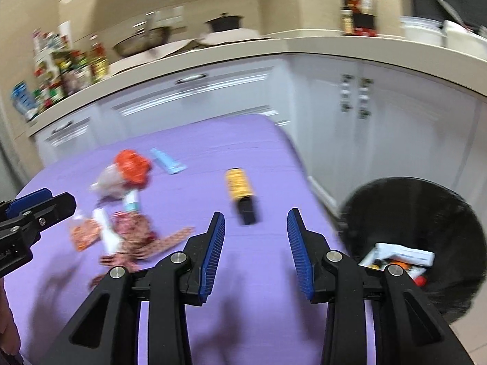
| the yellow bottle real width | 0.9 inches |
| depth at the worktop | 4.9 inches |
